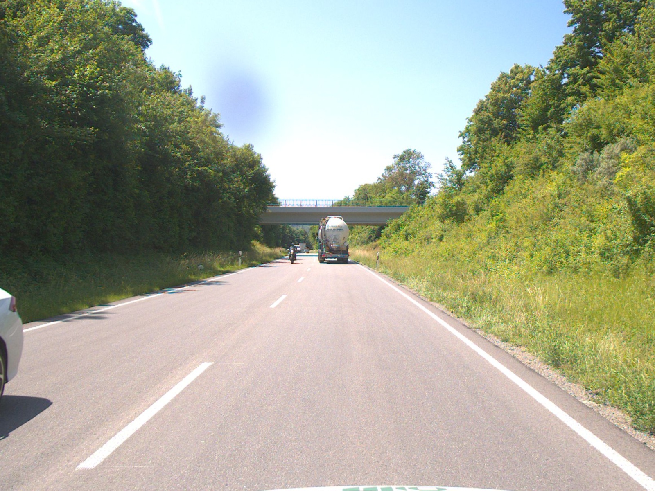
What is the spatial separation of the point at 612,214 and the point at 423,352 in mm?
13915

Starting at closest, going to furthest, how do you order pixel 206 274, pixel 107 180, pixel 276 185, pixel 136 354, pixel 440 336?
pixel 136 354
pixel 440 336
pixel 107 180
pixel 206 274
pixel 276 185

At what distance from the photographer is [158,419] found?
227 inches

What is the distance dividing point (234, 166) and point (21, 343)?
55550 mm

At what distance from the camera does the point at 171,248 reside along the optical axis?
42.8 meters

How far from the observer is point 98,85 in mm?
25795

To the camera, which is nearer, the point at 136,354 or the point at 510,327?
the point at 136,354

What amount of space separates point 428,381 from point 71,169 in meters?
19.8

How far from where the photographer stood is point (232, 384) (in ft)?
23.8

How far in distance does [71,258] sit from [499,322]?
61.1ft

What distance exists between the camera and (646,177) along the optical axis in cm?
2120

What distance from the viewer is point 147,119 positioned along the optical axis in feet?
110

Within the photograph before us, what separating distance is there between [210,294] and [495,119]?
54640 mm

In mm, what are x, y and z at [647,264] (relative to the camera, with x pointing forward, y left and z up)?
(16175, -7993, -446)

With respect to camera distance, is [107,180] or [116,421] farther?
[107,180]

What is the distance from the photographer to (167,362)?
8614mm

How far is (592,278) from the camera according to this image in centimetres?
1873

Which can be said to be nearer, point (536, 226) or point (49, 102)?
point (49, 102)

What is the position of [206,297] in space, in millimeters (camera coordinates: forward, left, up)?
(19614, 3559, -1446)

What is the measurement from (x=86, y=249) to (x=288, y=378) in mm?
25713

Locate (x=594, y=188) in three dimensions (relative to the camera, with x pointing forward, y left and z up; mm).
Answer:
(26745, -10996, 2265)

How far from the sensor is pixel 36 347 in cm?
658

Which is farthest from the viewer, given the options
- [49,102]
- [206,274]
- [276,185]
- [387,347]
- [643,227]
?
[276,185]
